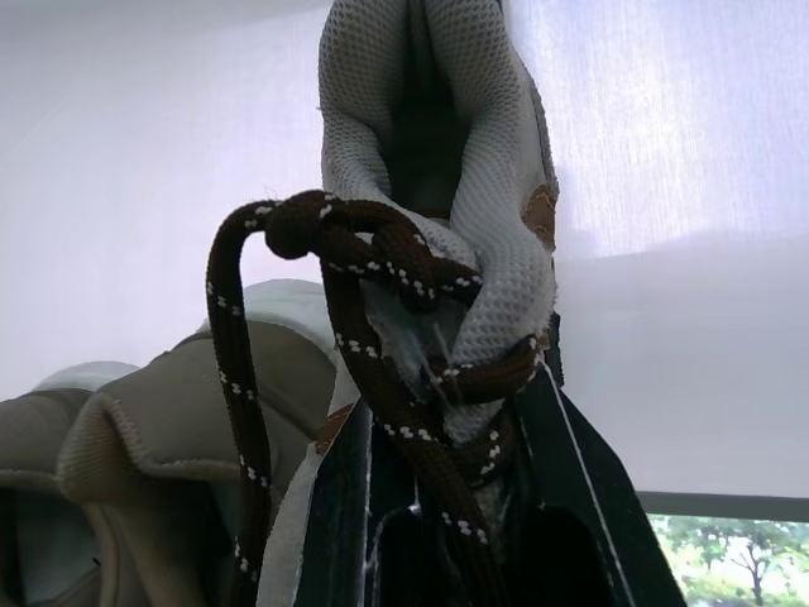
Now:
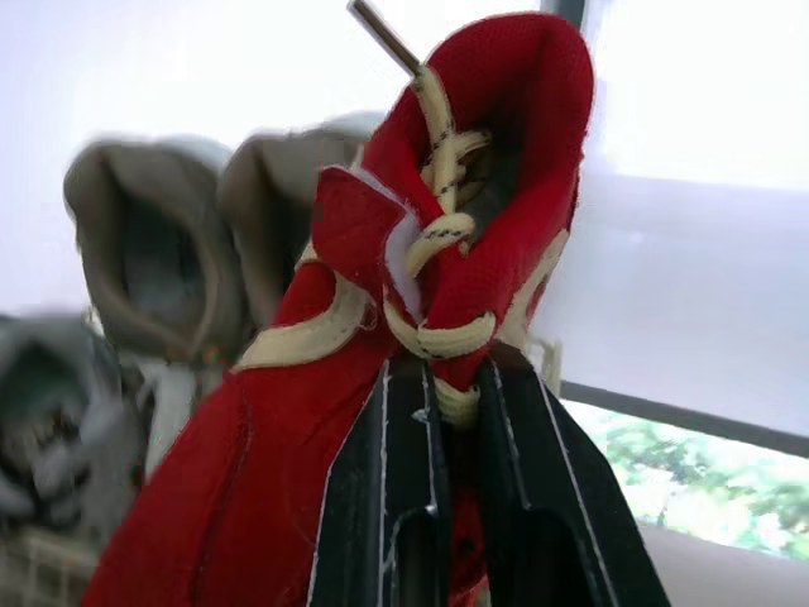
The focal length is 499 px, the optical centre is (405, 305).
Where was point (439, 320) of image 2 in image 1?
moved
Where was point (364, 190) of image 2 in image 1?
on the gripper
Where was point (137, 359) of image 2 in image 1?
out of view
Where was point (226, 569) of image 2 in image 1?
out of view
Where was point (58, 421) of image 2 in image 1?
out of view
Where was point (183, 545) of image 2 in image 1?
on the gripper
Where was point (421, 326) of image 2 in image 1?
moved
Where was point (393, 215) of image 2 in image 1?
moved
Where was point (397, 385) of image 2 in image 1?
on the gripper
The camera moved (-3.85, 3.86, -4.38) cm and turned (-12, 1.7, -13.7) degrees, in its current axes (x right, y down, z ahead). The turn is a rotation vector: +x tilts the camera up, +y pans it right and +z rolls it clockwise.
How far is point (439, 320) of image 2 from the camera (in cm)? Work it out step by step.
Match in image 1: it moved, so can't triangulate
Depth by eye ≈ 7.8 cm
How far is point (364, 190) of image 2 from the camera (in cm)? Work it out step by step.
Match in image 1: it moves with the camera, so can't triangulate
Depth by eye ≈ 9.7 cm
